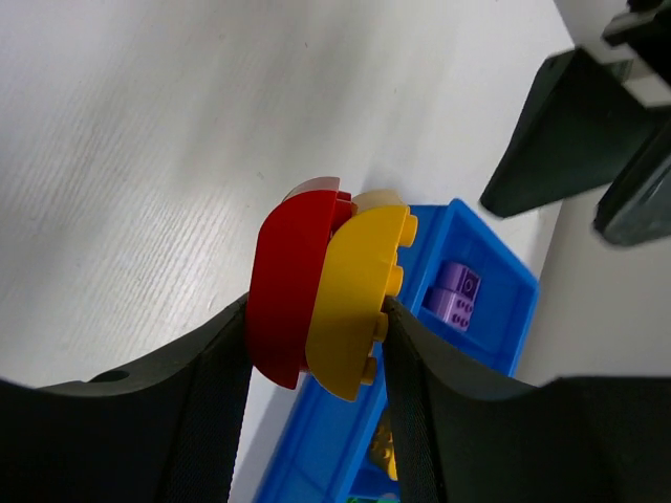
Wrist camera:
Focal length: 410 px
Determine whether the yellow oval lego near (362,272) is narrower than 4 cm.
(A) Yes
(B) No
A
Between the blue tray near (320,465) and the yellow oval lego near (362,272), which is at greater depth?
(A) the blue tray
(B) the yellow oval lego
A
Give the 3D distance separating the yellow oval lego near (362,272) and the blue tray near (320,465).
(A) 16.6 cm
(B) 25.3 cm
B
